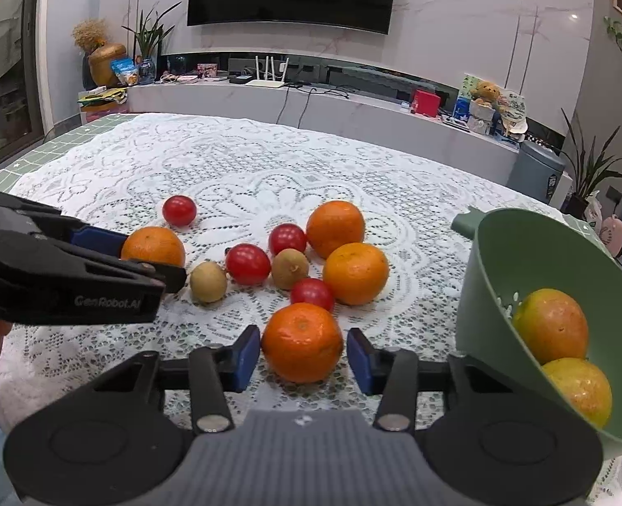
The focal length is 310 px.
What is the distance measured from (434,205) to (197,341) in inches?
12.17

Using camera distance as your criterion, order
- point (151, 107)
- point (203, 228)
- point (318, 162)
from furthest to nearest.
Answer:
1. point (151, 107)
2. point (318, 162)
3. point (203, 228)

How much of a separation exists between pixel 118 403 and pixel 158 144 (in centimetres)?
47.0

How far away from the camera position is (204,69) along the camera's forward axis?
167.2cm

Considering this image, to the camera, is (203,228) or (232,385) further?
(203,228)

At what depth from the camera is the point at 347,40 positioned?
1393 millimetres

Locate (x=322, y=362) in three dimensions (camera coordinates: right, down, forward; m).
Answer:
(0.006, 0.050, 0.135)

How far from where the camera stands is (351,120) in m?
1.437

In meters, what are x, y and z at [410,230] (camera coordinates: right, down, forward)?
(0.101, -0.023, 0.302)

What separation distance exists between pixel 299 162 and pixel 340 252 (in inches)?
9.14

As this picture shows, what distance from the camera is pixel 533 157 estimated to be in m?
1.068

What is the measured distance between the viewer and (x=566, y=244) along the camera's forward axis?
19.4 centimetres

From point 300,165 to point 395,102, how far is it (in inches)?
55.88

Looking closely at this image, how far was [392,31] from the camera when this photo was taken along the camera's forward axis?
129.5 centimetres

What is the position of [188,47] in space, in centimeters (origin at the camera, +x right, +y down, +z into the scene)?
(-80.5, -138.2, 160.2)

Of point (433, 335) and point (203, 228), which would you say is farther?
point (203, 228)

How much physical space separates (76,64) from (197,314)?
287.7 cm

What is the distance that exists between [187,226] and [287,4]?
1.652 m

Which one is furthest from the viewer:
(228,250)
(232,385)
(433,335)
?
(228,250)

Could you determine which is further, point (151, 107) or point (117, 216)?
point (151, 107)

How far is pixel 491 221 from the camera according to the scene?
18.0 centimetres

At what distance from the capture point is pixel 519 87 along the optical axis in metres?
1.242

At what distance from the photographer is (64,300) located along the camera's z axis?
0.257 ft
